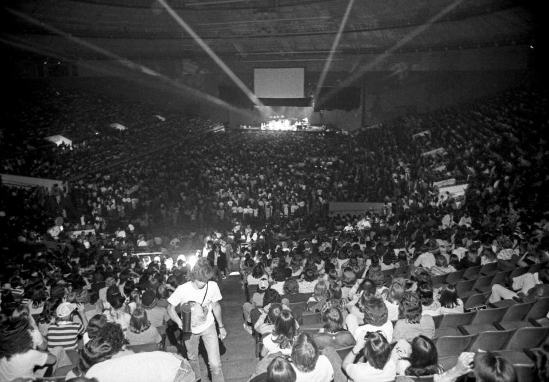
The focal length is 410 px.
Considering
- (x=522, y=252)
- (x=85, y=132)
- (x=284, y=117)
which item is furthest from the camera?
(x=284, y=117)

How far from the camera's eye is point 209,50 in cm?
3503

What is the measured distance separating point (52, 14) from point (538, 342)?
1253 inches

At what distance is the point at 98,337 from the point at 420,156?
710 inches

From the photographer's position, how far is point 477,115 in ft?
70.0

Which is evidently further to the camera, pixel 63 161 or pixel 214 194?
pixel 63 161

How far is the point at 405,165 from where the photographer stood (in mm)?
18594

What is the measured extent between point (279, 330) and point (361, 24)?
28767 mm

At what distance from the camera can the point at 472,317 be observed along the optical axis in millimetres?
4781

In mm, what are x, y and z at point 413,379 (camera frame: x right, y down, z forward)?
(1039, 1408, 3092)

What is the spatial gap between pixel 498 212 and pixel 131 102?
29.7 m

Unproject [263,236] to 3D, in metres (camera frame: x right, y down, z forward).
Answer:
(-0.34, 1.39, 12.59)

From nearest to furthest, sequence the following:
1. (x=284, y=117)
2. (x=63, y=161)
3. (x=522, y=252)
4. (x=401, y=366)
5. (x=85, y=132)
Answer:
(x=401, y=366) → (x=522, y=252) → (x=63, y=161) → (x=85, y=132) → (x=284, y=117)

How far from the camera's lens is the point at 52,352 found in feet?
13.4

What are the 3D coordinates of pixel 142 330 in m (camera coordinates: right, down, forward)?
(-1.42, 1.51, 4.45)

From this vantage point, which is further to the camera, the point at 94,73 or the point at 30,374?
the point at 94,73

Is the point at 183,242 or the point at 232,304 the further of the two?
the point at 183,242

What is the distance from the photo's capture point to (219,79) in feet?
124

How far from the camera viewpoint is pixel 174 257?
11.6 metres

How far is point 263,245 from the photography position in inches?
419

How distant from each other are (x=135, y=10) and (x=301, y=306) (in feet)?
96.0

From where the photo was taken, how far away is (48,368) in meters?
3.93

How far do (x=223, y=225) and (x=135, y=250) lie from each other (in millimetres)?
4138
